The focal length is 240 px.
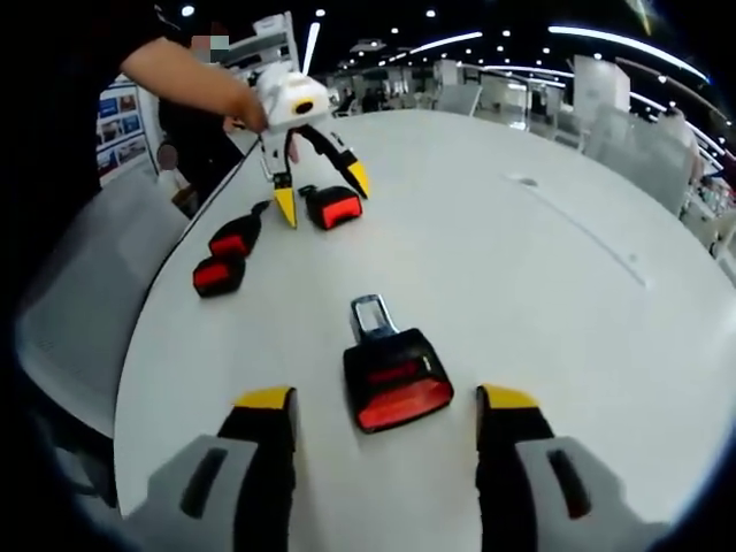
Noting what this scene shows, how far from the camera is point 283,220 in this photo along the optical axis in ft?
0.972

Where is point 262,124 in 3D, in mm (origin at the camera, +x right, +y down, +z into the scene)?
(-142, -197, 232)

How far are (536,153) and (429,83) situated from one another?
5809mm

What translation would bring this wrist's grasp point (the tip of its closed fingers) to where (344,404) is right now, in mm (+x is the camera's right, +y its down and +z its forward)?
(-22, 8, 0)

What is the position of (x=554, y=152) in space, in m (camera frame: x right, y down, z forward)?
(0.549, -0.401, 0.515)

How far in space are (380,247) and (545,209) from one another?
0.234m

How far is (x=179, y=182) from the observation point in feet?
4.332

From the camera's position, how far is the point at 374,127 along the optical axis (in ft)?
2.653

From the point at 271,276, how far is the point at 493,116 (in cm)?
581.9

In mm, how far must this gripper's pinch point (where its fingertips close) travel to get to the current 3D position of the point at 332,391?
30

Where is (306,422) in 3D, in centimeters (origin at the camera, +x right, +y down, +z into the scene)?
(-4.0, 8.0, 11.8)

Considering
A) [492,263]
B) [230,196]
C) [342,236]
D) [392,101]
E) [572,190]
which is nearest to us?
[492,263]

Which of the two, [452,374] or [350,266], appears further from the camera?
[350,266]

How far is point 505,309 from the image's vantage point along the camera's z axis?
0.521 ft

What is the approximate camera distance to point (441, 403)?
0.338ft

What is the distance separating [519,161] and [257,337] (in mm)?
559

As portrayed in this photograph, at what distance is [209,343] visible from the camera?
0.535 ft

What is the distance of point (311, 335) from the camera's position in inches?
6.43

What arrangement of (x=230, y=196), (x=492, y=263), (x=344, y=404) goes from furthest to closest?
(x=230, y=196)
(x=492, y=263)
(x=344, y=404)

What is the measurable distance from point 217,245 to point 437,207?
254 mm

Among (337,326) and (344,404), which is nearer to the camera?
(344,404)

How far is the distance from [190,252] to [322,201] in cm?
22.7

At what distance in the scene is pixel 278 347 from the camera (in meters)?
0.157

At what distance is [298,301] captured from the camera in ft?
0.614

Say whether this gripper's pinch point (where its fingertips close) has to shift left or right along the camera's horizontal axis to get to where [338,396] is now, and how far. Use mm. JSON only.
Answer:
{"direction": "left", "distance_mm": 26}

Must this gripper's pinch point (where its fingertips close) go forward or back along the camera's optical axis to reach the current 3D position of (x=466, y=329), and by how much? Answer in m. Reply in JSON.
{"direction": "forward", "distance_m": 0.027}

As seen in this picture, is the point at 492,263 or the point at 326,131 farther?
the point at 326,131
